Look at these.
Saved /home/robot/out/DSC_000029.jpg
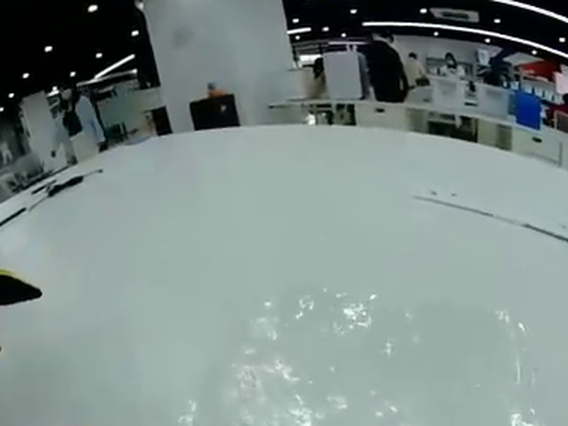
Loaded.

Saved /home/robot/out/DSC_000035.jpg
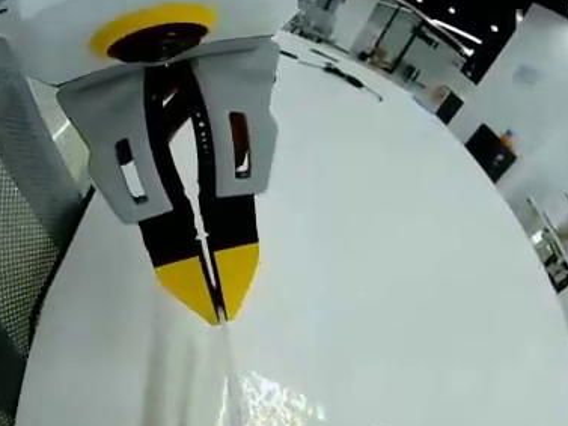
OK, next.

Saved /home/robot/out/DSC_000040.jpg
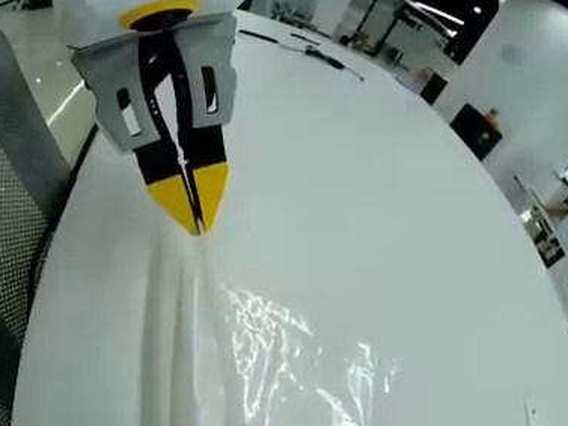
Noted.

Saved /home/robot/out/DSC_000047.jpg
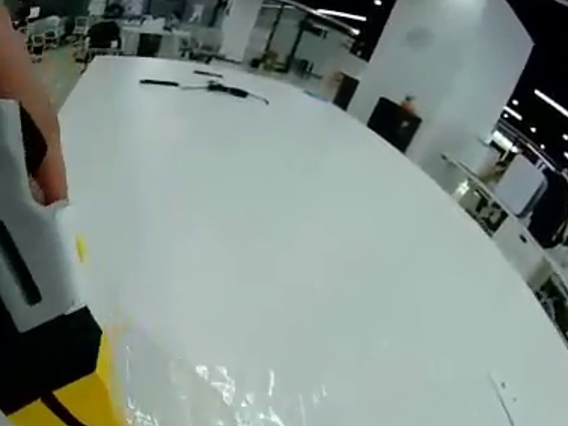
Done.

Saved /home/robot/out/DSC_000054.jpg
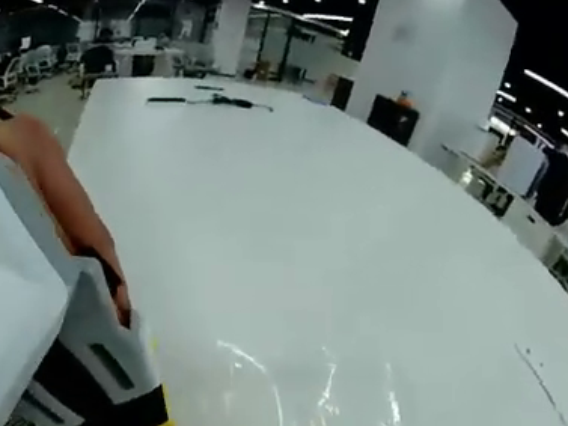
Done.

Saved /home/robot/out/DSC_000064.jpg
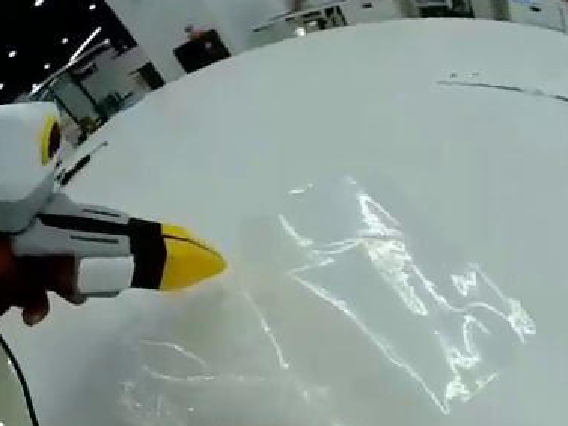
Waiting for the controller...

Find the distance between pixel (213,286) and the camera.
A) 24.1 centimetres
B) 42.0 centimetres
A

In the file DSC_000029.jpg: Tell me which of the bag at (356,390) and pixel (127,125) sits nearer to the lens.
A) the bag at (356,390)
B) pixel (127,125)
A

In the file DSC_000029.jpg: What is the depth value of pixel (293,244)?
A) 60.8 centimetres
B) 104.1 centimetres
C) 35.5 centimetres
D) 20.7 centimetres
C

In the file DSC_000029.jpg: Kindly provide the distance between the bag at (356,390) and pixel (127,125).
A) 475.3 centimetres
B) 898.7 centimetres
A

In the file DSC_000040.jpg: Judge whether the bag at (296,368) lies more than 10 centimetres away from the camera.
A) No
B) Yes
B

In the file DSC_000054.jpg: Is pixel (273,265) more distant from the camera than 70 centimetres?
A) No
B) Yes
A

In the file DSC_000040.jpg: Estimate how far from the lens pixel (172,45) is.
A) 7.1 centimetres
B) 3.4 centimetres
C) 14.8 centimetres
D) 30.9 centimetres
C

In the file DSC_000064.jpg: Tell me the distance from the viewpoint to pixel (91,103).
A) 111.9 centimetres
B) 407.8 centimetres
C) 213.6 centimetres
B

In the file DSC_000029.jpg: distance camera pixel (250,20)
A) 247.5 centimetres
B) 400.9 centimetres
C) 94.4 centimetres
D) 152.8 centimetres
A

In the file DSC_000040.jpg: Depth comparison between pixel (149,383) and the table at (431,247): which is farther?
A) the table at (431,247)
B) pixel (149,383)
A

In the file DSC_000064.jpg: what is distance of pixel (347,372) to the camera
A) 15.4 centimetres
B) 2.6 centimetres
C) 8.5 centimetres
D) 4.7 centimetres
A

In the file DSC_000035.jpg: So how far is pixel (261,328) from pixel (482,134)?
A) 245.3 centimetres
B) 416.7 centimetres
A

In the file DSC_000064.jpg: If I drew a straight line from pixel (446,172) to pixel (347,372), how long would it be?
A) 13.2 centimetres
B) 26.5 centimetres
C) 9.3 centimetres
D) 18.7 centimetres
D

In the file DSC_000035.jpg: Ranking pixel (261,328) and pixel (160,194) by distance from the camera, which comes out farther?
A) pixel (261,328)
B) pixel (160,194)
A

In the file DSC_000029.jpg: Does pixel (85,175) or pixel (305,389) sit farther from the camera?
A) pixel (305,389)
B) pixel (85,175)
B

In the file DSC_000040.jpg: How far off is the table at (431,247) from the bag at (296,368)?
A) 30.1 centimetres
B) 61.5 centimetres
A

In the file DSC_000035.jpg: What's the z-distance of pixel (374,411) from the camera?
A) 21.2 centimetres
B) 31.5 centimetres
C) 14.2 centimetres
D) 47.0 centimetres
A

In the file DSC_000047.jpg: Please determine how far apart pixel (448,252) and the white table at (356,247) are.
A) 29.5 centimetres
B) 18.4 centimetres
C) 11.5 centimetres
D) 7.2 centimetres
A

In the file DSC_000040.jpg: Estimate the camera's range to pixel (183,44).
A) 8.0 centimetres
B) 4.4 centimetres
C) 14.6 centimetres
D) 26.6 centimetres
C

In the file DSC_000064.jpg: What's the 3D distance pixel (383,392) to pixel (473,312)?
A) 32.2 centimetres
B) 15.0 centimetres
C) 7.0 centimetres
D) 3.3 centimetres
C

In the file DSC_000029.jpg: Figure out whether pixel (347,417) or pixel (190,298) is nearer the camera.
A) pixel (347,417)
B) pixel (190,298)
A

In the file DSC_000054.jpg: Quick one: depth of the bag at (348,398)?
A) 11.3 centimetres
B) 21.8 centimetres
B

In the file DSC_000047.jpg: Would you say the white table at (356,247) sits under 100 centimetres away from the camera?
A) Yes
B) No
A

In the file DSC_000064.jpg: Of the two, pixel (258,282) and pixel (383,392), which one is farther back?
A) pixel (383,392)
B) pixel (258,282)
B

